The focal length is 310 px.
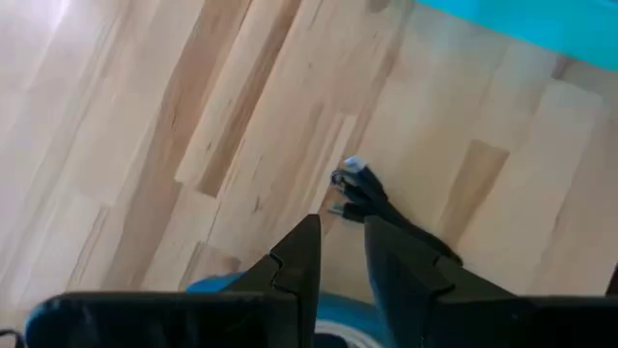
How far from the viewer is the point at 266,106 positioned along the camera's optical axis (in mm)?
289

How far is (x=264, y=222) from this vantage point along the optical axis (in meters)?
0.281

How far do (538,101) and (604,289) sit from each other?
0.164 meters

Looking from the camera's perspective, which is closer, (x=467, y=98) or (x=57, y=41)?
(x=467, y=98)

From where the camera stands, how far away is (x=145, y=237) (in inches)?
11.35

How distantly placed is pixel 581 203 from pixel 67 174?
18.37 inches

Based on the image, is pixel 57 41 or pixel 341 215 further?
pixel 57 41

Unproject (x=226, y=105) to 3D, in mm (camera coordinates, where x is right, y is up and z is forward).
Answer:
(-79, 67, 293)

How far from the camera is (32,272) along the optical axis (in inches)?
11.57

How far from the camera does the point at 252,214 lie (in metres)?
0.282

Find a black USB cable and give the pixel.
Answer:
(385, 208)

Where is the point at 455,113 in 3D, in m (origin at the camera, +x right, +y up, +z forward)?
(0.128, 0.056, 0.275)

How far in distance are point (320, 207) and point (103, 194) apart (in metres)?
0.206

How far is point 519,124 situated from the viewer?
0.269 m

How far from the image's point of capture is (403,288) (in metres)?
0.067

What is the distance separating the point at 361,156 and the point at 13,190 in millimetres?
339

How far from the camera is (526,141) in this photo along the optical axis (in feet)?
0.877

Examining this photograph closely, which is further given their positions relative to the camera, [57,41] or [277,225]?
[57,41]
